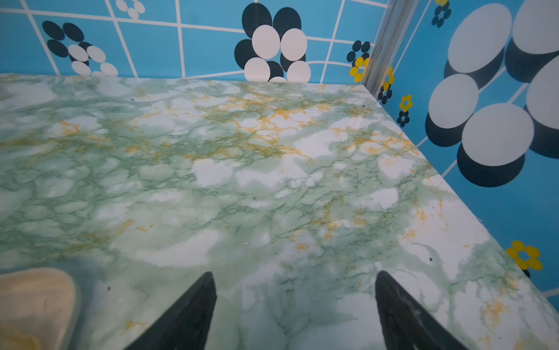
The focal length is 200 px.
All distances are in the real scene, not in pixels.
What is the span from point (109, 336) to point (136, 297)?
2.2 centimetres

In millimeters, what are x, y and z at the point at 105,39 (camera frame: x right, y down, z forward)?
(-325, -207, 334)

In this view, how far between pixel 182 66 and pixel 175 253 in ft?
1.167

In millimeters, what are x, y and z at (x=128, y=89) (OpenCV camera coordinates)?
(-268, -119, 313)

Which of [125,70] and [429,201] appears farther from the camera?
[125,70]

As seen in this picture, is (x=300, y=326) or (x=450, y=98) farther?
(x=450, y=98)

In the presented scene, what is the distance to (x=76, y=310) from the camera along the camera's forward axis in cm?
13.0

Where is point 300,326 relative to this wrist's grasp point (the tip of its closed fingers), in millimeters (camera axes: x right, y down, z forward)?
(5, 60, 53)

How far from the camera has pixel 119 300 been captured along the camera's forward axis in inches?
5.65

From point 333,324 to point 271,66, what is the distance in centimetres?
42.5

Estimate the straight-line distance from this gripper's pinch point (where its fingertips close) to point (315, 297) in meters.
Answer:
0.084

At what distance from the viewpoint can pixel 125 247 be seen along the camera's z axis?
0.546ft

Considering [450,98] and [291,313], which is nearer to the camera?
[291,313]

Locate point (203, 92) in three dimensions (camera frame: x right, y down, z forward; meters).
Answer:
(-0.159, -0.126, 0.339)

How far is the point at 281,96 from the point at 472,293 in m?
0.353

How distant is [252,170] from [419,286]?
0.657 ft

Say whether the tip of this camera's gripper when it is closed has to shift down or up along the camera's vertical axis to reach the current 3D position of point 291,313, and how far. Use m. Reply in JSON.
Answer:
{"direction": "down", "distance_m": 0.054}

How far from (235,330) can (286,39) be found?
0.434 m

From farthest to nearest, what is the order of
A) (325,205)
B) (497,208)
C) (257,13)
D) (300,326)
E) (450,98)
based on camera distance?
(257,13)
(450,98)
(497,208)
(325,205)
(300,326)

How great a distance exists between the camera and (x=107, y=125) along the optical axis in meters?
0.257

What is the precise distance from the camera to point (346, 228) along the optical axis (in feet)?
0.675

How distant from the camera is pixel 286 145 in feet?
0.908

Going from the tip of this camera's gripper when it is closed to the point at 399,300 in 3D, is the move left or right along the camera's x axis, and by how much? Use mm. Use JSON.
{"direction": "right", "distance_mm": 41}

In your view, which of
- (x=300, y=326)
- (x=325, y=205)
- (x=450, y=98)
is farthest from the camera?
(x=450, y=98)

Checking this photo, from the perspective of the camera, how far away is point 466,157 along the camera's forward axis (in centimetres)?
30.0

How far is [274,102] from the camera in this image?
0.348 m

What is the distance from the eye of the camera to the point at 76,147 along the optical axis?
0.744 ft
